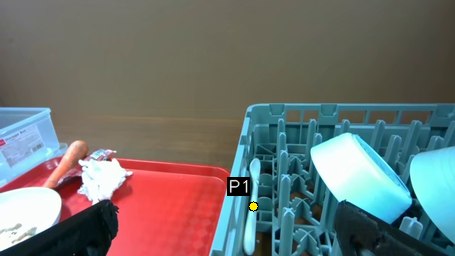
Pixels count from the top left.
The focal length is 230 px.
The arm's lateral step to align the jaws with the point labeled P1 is 1.4 inches to the right.
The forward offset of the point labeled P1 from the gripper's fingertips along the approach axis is 6.4 inches.
